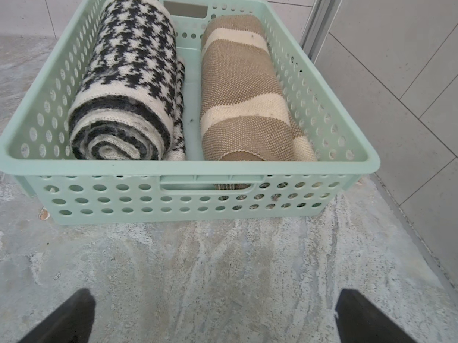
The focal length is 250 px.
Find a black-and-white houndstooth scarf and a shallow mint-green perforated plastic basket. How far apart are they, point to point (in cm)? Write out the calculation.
Black-and-white houndstooth scarf: pixel (127, 107), depth: about 19.7 cm
Shallow mint-green perforated plastic basket: pixel (85, 191), depth: about 16.8 cm
Gap in the image plane: about 6.0 cm
Depth gap = 19.7 - 16.8 = 2.9 cm
Distance = sqrt(gap in the image plane^2 + depth gap^2) = sqrt(6.0^2 + 2.9^2) = 6.7 cm
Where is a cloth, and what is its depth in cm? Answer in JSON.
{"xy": [249, 127], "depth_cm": 21.7}
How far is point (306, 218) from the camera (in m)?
0.243
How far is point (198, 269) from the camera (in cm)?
19.8
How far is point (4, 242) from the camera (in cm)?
19.2
